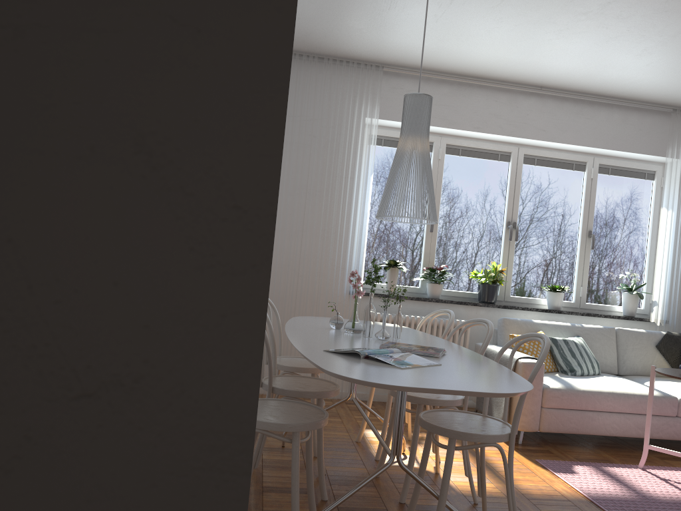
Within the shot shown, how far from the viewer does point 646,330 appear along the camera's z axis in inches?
204

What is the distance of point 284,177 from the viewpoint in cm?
495

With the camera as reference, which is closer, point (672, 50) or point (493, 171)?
point (672, 50)

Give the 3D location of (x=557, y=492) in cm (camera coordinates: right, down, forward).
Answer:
(121, 126, 328)

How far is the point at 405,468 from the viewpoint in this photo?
7.88 ft

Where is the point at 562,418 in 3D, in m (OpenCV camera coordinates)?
(1.57, 1.07, 4.16)

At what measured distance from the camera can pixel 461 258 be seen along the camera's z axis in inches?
217

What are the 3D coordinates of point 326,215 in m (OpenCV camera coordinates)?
(-0.12, -0.42, 5.02)

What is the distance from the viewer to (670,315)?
5.43 meters

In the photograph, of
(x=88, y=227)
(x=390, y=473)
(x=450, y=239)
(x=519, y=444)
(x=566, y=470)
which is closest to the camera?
(x=88, y=227)

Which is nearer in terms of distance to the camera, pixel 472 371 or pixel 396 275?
pixel 472 371

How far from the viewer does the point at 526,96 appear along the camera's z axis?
5.31 m

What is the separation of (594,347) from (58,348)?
5246 mm

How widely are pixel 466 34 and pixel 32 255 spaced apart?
446cm

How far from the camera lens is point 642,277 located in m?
5.76

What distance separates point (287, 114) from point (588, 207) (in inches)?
117

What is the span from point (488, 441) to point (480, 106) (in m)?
3.66

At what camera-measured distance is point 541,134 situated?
5.33 meters

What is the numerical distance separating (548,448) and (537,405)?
0.32 metres

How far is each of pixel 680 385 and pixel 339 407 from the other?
8.81 feet

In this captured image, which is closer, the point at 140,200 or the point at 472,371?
the point at 140,200

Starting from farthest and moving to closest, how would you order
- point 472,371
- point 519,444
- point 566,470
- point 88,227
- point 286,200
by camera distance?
point 286,200 → point 519,444 → point 566,470 → point 472,371 → point 88,227

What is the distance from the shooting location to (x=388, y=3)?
3.93 m
